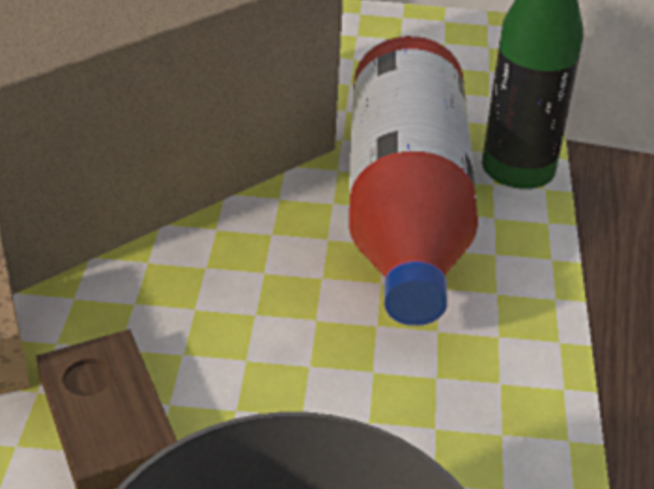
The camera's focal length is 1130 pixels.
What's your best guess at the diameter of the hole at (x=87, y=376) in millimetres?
22

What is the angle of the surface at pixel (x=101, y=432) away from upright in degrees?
90

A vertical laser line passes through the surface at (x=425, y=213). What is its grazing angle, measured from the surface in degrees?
60

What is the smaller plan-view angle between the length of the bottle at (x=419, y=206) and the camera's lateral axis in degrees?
88

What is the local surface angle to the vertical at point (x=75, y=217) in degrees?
0

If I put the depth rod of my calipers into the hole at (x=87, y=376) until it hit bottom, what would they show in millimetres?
4

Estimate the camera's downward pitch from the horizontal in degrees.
42

